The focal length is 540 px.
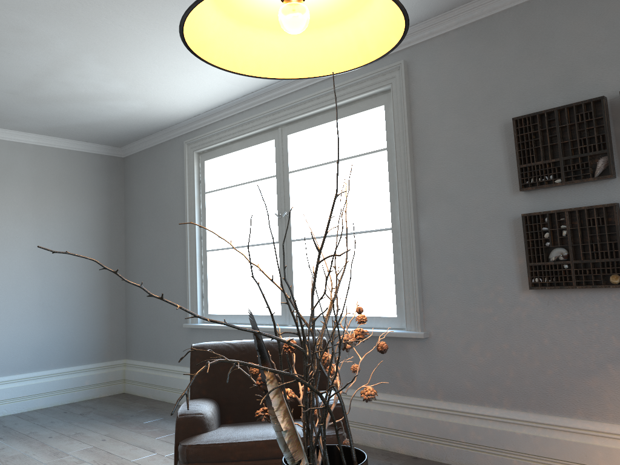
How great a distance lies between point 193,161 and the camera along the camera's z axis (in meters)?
5.23

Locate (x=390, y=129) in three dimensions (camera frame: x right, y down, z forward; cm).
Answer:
(56, -68, 370)

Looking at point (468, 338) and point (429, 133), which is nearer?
point (468, 338)

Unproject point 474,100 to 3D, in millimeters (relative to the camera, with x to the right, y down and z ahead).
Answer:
(994, -779, 3245)

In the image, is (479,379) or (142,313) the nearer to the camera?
(479,379)

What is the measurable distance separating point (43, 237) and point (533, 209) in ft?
15.4

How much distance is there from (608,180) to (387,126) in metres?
1.47

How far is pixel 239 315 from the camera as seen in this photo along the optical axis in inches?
186

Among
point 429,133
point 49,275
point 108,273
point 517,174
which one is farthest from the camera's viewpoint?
point 108,273

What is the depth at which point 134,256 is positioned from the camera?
5.96m

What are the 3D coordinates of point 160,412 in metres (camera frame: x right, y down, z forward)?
(-1.37, 1.67, 4.90)

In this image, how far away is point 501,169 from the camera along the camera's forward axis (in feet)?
10.2

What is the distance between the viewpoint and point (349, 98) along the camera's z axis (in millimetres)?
3899

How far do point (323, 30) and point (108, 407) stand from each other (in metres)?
4.85

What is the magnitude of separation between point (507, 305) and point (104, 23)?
292 cm

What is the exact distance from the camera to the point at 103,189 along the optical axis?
601cm

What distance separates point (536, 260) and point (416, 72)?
146 cm

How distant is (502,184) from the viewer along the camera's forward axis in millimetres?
3104

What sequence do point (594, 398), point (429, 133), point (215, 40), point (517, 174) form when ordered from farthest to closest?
point (429, 133) → point (517, 174) → point (594, 398) → point (215, 40)

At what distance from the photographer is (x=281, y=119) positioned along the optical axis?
4.39m

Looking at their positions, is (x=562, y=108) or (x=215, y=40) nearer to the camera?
(x=215, y=40)

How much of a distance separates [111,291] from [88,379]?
0.96m

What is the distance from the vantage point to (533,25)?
3.02 meters
